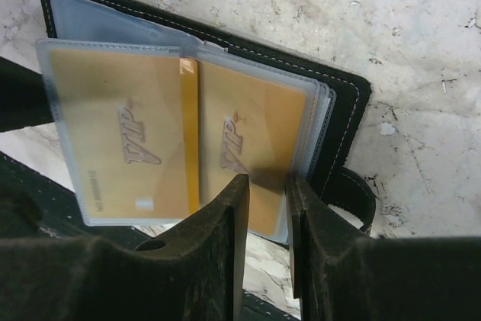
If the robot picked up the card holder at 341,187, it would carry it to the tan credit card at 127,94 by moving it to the left in the frame.
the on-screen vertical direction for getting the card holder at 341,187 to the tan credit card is up
